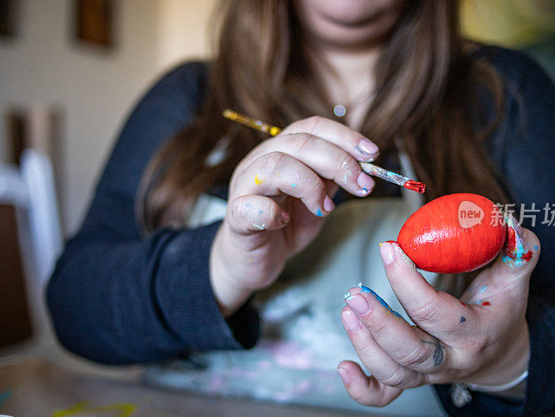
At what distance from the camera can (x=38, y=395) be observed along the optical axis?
416 mm

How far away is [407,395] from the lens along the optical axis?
413mm

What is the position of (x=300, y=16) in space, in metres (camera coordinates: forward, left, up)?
(0.50, -0.02, 0.19)

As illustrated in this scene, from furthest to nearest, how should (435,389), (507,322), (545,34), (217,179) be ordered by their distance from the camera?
(545,34) > (217,179) > (435,389) > (507,322)

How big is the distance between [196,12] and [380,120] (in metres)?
1.95

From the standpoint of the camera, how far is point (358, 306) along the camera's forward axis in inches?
9.0

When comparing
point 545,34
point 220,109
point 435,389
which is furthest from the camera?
point 545,34

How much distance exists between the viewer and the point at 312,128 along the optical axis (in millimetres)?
287

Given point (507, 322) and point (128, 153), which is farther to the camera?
point (128, 153)

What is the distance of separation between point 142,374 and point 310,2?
16.4 inches

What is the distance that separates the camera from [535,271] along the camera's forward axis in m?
0.28

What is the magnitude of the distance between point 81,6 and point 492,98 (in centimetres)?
171

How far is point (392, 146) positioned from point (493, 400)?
188 millimetres

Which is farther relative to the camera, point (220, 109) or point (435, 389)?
point (220, 109)

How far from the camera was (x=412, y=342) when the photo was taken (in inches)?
9.1

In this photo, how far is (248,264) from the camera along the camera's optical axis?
345 millimetres

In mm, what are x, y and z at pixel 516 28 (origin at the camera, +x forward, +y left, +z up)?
(1165, -566, 427)

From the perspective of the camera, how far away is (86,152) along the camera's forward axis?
182cm

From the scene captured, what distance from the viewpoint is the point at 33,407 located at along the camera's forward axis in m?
0.39

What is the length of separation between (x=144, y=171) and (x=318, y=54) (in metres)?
0.23

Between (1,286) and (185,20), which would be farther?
(185,20)

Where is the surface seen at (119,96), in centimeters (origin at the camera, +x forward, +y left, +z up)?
(198, 61, 43)

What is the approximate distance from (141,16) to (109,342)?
6.33 feet
